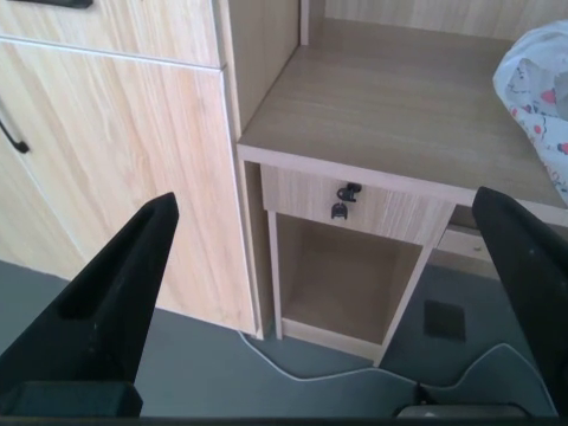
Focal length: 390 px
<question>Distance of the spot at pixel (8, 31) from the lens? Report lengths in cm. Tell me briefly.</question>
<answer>I'd estimate 50.9 centimeters.</answer>
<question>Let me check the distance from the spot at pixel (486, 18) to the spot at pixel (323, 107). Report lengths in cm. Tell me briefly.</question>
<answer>It comes to 40.1 centimeters.</answer>
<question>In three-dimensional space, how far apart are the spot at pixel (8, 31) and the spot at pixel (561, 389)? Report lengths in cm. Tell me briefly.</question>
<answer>roughly 66.1 centimeters</answer>
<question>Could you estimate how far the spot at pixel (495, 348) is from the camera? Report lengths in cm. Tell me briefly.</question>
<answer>102.9 centimeters.</answer>
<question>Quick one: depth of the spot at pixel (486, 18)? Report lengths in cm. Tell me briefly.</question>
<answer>Somewhere near 73.0 centimeters.</answer>
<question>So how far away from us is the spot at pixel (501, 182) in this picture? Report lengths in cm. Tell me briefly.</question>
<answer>Close to 49.8 centimeters.</answer>
